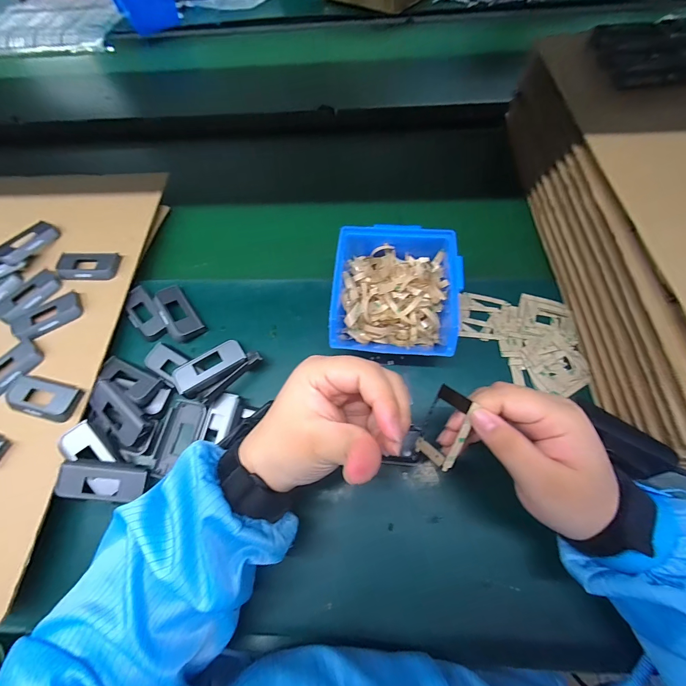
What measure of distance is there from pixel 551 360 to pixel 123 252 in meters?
0.515

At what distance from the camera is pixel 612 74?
15.53 inches

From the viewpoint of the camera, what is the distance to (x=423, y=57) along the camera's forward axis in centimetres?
76.0

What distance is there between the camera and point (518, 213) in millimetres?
450

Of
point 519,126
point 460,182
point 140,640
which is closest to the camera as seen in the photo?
point 140,640

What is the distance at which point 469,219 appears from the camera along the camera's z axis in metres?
0.503

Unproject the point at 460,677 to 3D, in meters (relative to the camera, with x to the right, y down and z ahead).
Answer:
(0.080, 0.227, 0.220)

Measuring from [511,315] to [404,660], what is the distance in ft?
1.066

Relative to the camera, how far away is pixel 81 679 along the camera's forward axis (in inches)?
7.64

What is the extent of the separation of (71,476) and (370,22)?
964 mm

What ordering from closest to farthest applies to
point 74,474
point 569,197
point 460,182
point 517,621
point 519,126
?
point 517,621, point 74,474, point 569,197, point 519,126, point 460,182

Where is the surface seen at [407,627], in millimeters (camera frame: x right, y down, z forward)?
(52, 232, 264)

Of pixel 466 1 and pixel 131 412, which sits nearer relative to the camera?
pixel 131 412

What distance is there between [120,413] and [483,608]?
0.374 metres

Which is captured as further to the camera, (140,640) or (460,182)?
(460,182)

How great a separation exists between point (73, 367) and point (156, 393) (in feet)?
0.316

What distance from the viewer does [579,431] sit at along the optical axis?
0.203 metres

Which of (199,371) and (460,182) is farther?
(460,182)

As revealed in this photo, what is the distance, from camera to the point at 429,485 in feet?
0.984

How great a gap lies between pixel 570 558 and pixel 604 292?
233mm

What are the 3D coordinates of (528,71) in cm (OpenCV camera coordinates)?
(24.9, -36.4, 43.4)

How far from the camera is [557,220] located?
0.376 meters

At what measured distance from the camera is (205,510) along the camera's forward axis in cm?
19.8
